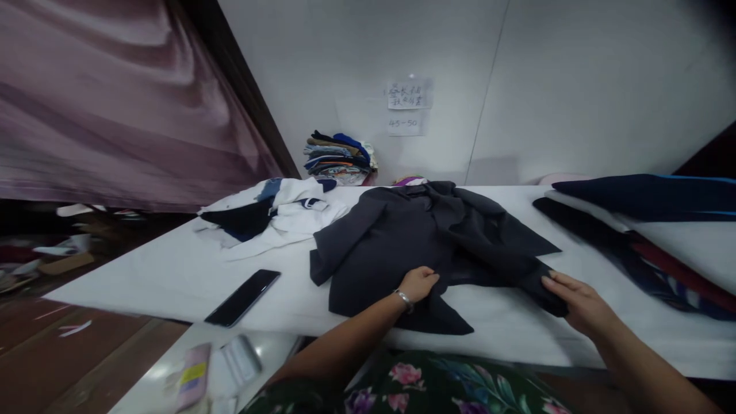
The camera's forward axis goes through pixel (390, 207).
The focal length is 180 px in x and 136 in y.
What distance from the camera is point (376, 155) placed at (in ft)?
4.893

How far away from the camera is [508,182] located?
5.276 ft

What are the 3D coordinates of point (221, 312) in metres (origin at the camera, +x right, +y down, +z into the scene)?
(-0.393, 0.324, 0.415)

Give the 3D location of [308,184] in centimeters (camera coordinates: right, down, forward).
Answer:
(-34.7, -12.8, 75.5)

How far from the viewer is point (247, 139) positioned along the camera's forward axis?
155.0cm

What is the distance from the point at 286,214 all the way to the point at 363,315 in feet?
1.809

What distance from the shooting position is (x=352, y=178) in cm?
127.5

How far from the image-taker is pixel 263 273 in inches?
20.06

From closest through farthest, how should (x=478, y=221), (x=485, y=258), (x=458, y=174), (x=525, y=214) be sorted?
(x=485, y=258), (x=478, y=221), (x=525, y=214), (x=458, y=174)

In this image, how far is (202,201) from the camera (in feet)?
4.324

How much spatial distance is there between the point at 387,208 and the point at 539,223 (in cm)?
54.4

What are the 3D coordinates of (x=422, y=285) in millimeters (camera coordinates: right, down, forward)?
(68, 214, 371)

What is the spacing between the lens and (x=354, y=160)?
1.231 meters

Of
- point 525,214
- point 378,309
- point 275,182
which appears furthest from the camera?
point 275,182

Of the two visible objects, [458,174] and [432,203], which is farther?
[458,174]

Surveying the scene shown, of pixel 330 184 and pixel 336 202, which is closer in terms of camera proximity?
pixel 336 202

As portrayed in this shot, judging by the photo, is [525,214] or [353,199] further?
[353,199]

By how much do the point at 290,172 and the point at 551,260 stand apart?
2.111 metres

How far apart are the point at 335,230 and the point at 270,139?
1748mm

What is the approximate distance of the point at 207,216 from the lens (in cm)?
73.7

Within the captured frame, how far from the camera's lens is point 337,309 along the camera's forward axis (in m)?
0.389

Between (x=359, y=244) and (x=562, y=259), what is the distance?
56.8 cm

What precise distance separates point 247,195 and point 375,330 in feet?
2.683
